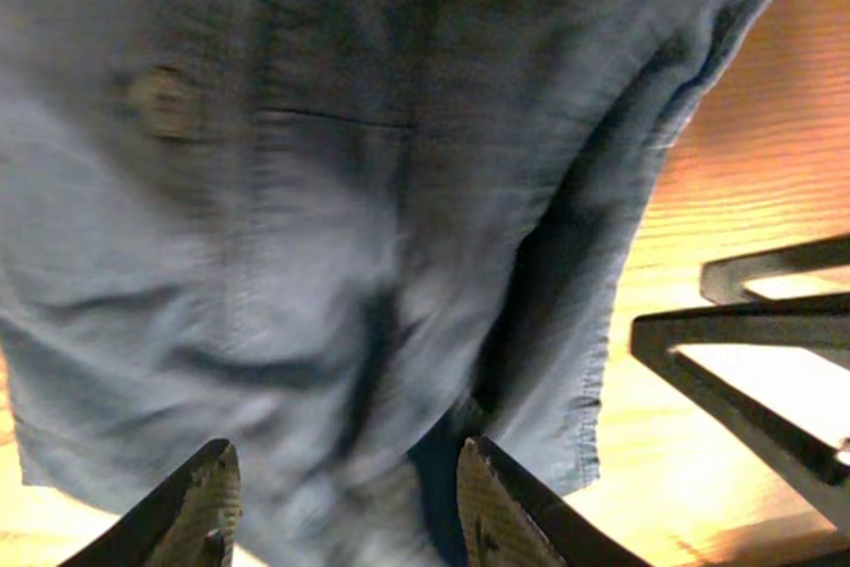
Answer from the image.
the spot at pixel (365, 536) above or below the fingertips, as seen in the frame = below
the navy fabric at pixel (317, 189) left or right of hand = left
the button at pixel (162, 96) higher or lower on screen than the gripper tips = higher
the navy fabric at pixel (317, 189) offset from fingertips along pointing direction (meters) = 0.138
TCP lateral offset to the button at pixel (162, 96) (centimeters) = 7.0 to the left
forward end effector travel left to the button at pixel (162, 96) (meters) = 0.132
